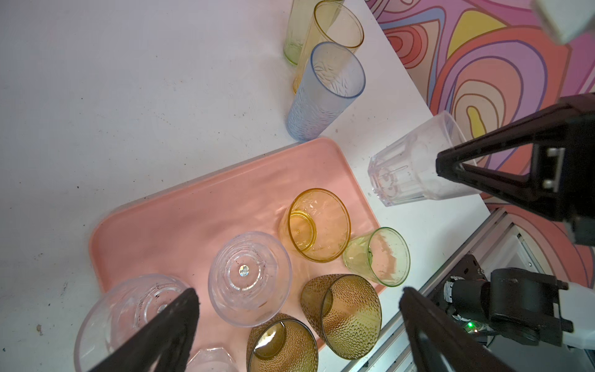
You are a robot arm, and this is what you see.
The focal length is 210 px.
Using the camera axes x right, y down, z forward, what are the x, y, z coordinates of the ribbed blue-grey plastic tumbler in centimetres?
4.6, -16.6, 29.4
